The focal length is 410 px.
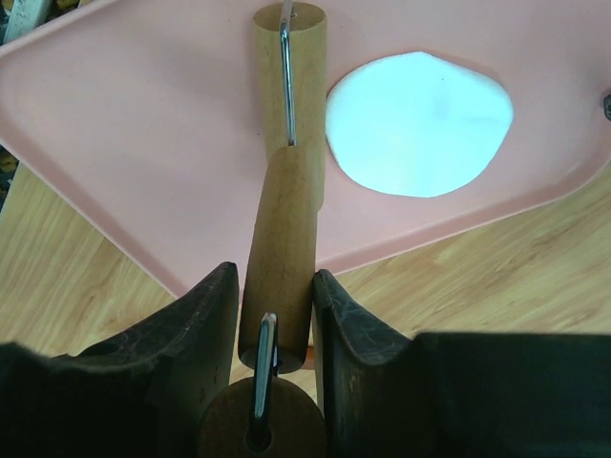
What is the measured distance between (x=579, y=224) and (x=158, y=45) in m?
0.34

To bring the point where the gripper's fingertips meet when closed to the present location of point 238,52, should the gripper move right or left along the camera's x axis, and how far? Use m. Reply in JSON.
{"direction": "left", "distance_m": 0.019}

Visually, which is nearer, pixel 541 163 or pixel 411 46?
pixel 411 46

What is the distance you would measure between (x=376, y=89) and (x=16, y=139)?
179 mm

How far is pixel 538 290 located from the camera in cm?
41.2

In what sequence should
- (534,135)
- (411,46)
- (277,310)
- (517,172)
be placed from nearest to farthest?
(277,310), (411,46), (534,135), (517,172)

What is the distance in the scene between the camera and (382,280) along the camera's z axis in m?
0.35

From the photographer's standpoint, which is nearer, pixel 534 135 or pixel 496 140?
pixel 496 140

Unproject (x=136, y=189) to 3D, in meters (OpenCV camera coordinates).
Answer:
(-0.098, -0.023, 0.232)

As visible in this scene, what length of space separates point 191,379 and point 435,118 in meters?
0.18

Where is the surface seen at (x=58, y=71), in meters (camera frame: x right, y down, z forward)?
(-0.110, -0.070, 0.176)

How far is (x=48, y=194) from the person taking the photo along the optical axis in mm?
225

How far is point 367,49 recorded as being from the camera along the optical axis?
19.6cm

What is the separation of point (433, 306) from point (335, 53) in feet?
0.92

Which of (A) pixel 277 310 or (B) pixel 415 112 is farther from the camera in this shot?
(B) pixel 415 112

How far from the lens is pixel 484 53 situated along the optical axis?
0.686 feet

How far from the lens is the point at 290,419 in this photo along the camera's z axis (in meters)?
0.09

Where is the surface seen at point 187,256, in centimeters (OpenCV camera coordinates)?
(-8.3, 1.9, 28.3)

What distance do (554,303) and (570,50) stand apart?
1.008 ft

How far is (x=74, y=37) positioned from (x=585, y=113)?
0.914 ft

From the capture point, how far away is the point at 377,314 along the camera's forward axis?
1.285 ft

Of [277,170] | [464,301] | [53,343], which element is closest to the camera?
[277,170]

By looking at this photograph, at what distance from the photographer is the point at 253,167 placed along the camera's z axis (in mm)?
236

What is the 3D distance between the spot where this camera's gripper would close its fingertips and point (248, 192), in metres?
0.11

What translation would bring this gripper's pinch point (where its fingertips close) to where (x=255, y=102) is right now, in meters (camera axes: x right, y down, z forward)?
(-0.013, -0.081, 0.057)

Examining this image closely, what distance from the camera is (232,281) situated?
14.2 centimetres

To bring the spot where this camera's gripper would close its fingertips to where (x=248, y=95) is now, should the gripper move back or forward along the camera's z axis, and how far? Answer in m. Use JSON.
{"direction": "forward", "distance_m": 0.054}
